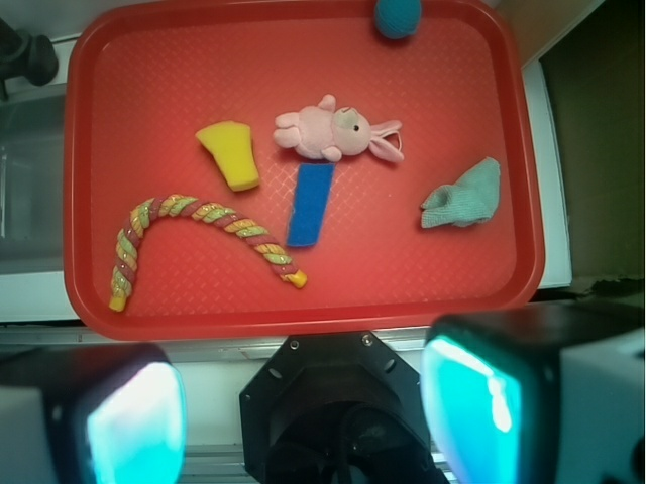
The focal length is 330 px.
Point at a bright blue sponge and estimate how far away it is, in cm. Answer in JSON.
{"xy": [310, 206], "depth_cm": 28.7}
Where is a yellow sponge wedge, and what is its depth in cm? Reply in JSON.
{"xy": [229, 152], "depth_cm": 27.8}
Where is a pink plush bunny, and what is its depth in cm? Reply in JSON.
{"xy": [333, 134], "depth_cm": 27.7}
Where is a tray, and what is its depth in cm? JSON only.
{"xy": [151, 100], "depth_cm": 29.7}
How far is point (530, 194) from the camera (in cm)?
28.1
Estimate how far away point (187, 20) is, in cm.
30.0
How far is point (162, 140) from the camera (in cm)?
29.4
